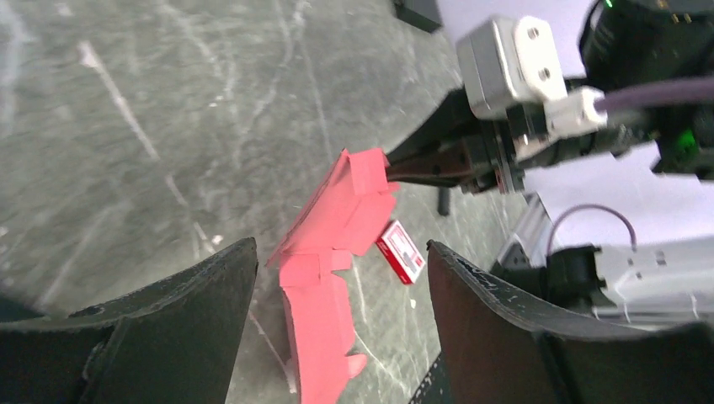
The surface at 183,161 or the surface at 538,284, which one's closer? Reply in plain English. The surface at 183,161 sits closer.
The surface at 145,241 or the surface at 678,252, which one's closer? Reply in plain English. The surface at 145,241 sits closer.
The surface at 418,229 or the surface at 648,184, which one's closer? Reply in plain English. The surface at 418,229 sits closer.
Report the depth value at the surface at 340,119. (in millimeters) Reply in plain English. Roughly 432mm.
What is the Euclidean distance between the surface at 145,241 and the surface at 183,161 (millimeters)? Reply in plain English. ~72mm
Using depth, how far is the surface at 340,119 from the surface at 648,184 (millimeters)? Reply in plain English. 596mm or so.
